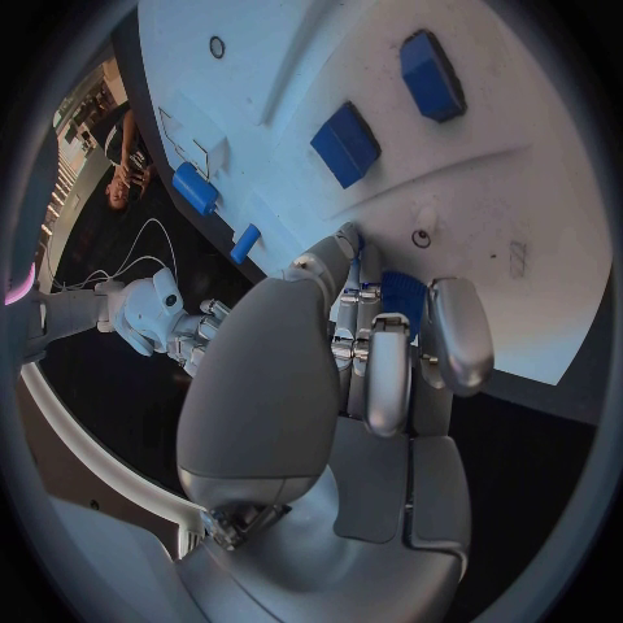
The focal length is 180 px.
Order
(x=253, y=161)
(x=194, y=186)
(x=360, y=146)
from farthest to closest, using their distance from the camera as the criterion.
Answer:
1. (x=194, y=186)
2. (x=253, y=161)
3. (x=360, y=146)

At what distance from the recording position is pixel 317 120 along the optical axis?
0.216 feet

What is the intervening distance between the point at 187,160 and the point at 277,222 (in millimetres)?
133

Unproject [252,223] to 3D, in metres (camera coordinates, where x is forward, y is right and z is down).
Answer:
(0.189, -0.071, -0.082)

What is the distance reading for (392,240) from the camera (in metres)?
0.10

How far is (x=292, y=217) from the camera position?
0.481ft

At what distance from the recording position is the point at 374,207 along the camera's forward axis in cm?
9.2

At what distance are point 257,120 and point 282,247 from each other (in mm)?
121

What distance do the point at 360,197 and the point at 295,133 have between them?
0.152ft

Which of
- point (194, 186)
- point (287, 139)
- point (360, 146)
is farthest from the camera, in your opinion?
point (194, 186)

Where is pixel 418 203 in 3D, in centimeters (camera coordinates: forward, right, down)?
(7.2, 5.2, -4.4)

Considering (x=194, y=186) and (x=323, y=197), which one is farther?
(x=194, y=186)

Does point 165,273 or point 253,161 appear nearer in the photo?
point 253,161

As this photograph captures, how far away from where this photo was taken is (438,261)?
3.54 inches

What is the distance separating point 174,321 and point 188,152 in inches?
7.36

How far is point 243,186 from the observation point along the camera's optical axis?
0.485 feet

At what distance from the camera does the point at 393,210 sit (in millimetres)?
86

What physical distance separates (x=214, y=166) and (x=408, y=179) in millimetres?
156

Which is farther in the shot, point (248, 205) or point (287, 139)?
point (248, 205)

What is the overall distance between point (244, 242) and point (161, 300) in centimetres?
14.5

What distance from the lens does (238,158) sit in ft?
0.39

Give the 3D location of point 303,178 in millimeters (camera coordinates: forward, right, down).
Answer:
(101, -6, -69)

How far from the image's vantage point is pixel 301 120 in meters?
0.07
